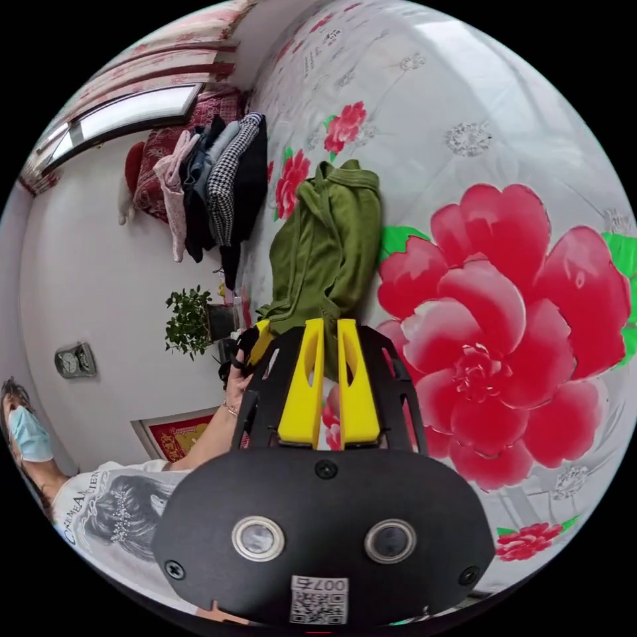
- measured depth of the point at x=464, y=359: 10 cm
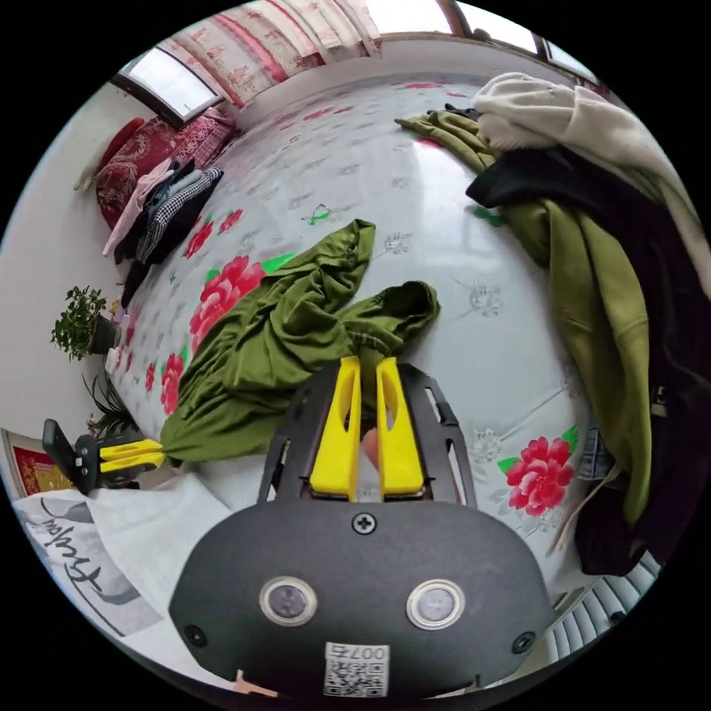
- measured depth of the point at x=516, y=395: 16 cm
